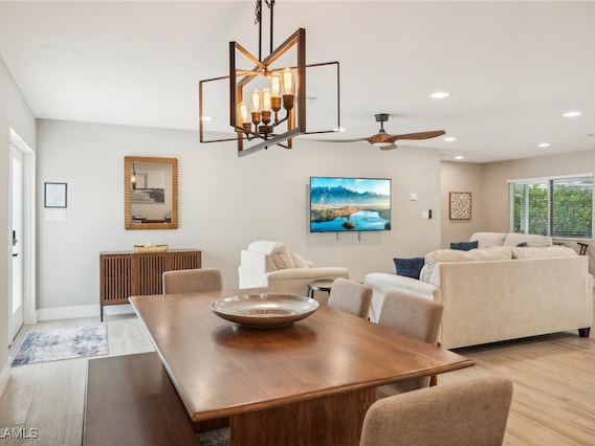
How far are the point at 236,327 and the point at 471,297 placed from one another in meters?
2.53

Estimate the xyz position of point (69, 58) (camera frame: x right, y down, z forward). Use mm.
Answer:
(-1658, -1201, 3194)

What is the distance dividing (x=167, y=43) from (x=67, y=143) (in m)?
2.93

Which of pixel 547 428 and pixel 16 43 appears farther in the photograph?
pixel 16 43

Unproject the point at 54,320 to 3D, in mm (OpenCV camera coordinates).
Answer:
(-2804, 1133, 5076)

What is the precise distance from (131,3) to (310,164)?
4314 millimetres

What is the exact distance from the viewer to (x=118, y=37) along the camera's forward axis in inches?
112

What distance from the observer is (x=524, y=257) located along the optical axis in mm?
4039

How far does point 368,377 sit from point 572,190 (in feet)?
26.8

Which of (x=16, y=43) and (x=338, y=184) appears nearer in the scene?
(x=16, y=43)

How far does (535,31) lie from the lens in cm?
274

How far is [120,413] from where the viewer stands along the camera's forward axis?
169cm

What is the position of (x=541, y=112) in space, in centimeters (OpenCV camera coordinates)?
(271, -123, 484)

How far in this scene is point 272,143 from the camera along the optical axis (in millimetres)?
2198

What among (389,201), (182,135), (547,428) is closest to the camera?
(547,428)

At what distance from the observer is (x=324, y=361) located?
1449mm

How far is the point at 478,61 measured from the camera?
10.7 ft

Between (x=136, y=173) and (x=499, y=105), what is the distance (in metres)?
4.28

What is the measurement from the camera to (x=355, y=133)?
6127 millimetres

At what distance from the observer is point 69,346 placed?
4067mm

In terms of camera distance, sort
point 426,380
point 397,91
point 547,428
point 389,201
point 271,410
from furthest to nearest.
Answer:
1. point 389,201
2. point 397,91
3. point 547,428
4. point 426,380
5. point 271,410

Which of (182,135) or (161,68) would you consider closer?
(161,68)

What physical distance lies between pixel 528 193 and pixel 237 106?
813cm
